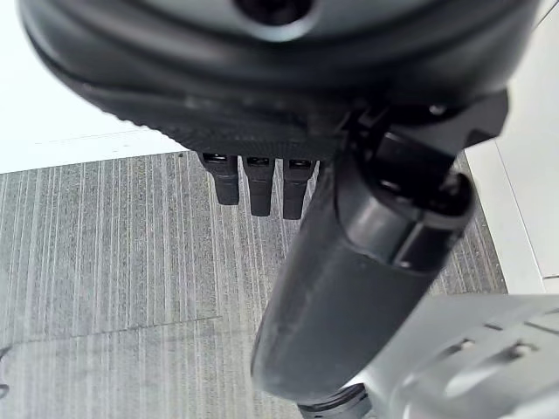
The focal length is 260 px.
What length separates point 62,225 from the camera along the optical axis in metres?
0.67

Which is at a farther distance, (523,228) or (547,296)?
(523,228)

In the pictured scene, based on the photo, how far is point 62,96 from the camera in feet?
1.62

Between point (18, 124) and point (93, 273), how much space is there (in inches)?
14.00

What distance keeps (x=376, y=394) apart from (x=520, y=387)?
0.246 feet

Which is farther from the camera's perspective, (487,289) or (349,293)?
(487,289)

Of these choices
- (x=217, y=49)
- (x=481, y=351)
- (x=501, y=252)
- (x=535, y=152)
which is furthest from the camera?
(x=501, y=252)

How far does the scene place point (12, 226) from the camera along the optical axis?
666 millimetres

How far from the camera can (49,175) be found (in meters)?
0.70

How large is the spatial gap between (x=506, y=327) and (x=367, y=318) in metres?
0.09

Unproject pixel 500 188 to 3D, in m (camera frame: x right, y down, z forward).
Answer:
(0.478, -0.074, 0.607)

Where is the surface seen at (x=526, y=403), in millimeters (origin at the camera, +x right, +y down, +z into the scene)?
(74, 58, 82)

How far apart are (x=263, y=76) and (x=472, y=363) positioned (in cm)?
12.2

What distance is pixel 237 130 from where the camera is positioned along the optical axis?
0.198 feet

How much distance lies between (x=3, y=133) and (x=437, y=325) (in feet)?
2.81

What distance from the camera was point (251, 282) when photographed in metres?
0.64

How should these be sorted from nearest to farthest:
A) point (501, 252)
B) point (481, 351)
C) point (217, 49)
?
point (217, 49), point (481, 351), point (501, 252)

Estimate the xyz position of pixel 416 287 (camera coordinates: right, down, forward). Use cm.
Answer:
(2.8, 1.5, 6.1)

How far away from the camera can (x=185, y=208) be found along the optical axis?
681 millimetres

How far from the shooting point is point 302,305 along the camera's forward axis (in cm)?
7.1

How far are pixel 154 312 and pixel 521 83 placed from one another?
0.91 m

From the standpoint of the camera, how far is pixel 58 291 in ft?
2.07

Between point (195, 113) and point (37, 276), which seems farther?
point (37, 276)
